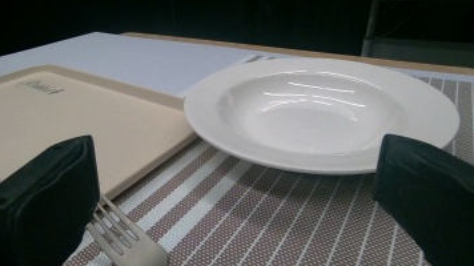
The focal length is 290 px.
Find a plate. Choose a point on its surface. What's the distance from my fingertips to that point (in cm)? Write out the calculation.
Where the fingertips would meet: at (232, 143), depth ~ 11.2 cm
Plate: at (321, 109), depth ~ 28.4 cm
Ahead = object depth - fingertip depth = 28.4 - 11.2 = 17.2 cm
Right of the fingertips ~ 10.1 cm
Down from the fingertips ~ -2.3 cm
Total distance = sqrt(ahead**2 + right**2 + down**2) = sqrt(17.2**2 + 10.1**2 + (-2.3)**2) = 20.1 cm
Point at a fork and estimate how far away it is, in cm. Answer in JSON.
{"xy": [127, 242], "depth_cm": 16.8}
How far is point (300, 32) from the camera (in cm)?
168.1
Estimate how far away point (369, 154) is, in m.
0.19
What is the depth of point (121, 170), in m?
0.23
